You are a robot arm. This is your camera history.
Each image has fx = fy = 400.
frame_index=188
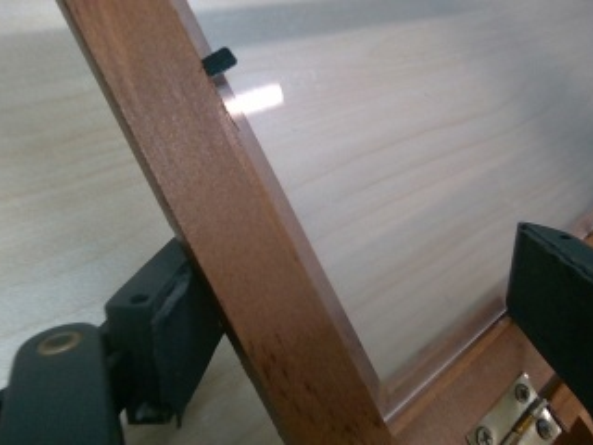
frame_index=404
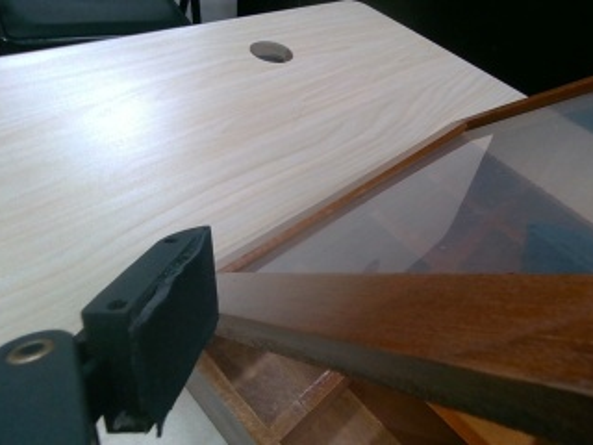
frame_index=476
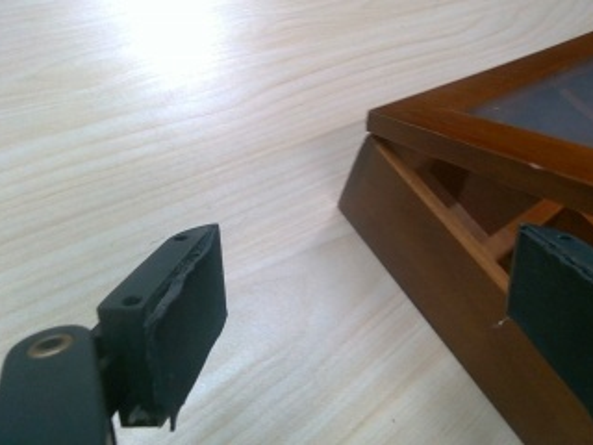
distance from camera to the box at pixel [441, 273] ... 16.2 centimetres
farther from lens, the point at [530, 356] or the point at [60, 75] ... The point at [60, 75]
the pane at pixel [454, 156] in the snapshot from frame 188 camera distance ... 19.5 centimetres
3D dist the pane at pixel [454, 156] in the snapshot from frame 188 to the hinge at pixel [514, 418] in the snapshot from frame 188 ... 13.7 centimetres
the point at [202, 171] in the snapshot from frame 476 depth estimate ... 20.9 centimetres
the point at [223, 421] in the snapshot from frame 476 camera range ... 15.0 centimetres
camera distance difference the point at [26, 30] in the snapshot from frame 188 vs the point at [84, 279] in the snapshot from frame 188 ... 2.8 centimetres
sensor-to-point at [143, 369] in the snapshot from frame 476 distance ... 6.6 centimetres
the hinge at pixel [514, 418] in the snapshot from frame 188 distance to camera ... 8.5 centimetres
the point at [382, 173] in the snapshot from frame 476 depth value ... 16.9 centimetres
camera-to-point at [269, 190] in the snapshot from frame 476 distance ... 21.0 centimetres
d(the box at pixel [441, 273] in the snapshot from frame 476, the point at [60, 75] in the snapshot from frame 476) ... 22.5 centimetres
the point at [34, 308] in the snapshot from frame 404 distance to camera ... 22.7 centimetres
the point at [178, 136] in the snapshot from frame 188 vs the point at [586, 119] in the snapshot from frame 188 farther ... The point at [586, 119] in the snapshot from frame 188
